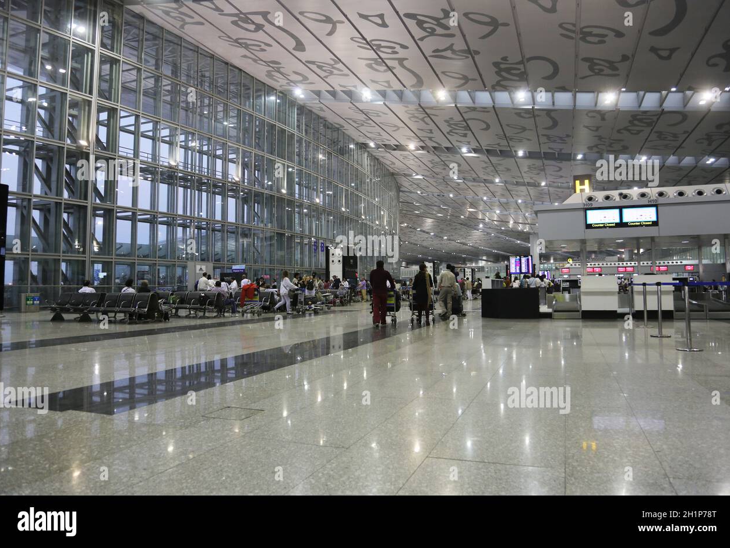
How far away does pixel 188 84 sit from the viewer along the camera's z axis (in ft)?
68.5

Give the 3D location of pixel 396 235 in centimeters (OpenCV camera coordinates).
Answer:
(310, -381, 4505)

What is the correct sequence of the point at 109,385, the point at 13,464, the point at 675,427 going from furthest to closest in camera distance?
the point at 109,385
the point at 675,427
the point at 13,464

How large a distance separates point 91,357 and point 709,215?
14.2 meters

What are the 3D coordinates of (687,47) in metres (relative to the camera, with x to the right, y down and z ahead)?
(9.34, -6.55, 13.23)

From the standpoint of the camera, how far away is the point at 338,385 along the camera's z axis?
4716 mm

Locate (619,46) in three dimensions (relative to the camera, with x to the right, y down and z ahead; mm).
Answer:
(7574, -6749, 13607)

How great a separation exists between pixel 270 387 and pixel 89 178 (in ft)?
54.7

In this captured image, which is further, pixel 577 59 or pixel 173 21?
pixel 173 21

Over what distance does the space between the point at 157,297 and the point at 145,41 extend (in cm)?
1245

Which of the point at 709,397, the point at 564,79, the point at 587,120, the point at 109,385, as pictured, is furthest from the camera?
the point at 587,120

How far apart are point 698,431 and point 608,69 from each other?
1540cm

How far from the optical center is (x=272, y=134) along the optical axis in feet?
84.6

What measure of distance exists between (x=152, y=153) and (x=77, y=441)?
1896cm

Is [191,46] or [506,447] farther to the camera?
[191,46]

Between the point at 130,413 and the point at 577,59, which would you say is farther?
the point at 577,59

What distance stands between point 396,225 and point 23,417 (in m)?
42.1

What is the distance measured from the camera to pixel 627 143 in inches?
837

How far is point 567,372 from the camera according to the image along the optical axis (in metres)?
5.21

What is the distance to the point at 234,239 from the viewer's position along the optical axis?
23.3m

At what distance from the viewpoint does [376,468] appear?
2.50 m

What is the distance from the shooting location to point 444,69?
16565 millimetres

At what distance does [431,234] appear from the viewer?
2587 inches
